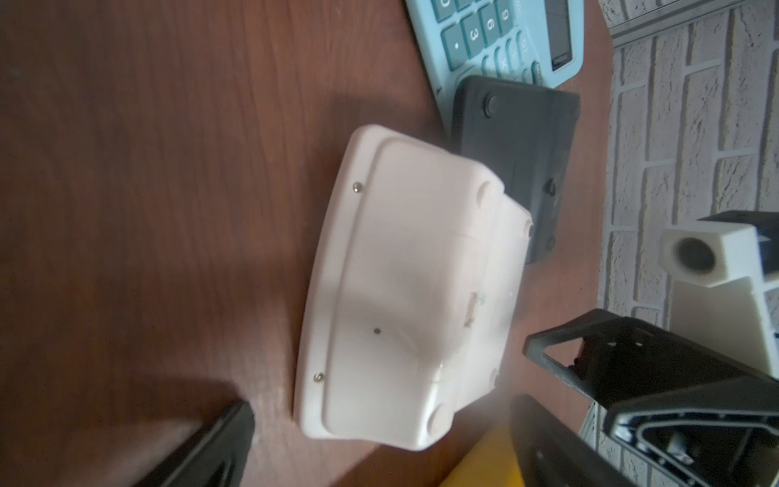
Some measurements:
Q: Would the gripper have to move left or right to meet the teal calculator seen at column 498, row 37? Format: JSON
A: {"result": "right"}
Q: State the up/down offset of the teal calculator seen at column 498, row 37 from the gripper's pointing line in the gripper's frame. Measure in centimetres. Format: JSON Positive means up.
A: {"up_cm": 12.1}
Q: what's the forward distance to the teal calculator seen at column 498, row 37 from the fingertips along the tool axis
Measure in centimetres. Format: JSON
A: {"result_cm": 13.7}
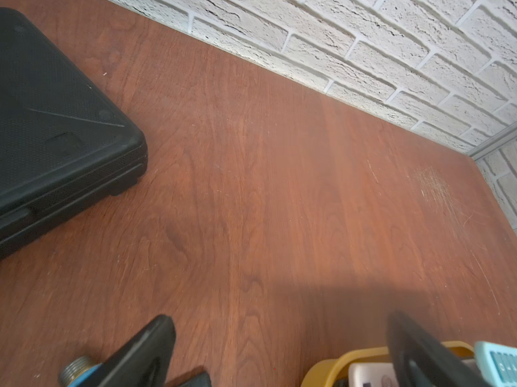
Q: Would the gripper have to move left or right to meet the black moulded case seen at column 35, row 124? Format: JSON
A: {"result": "left"}
Q: State the up/down offset of the black moulded case seen at column 35, row 124 from the gripper's pointing line in the gripper's frame. Measure in centimetres. Format: JSON Positive means up.
A: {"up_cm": 5.2}
Q: what's the forward distance to the black moulded case seen at column 35, row 124 from the fingertips along the tool axis
Measure in centimetres. Format: JSON
A: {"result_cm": 12.5}
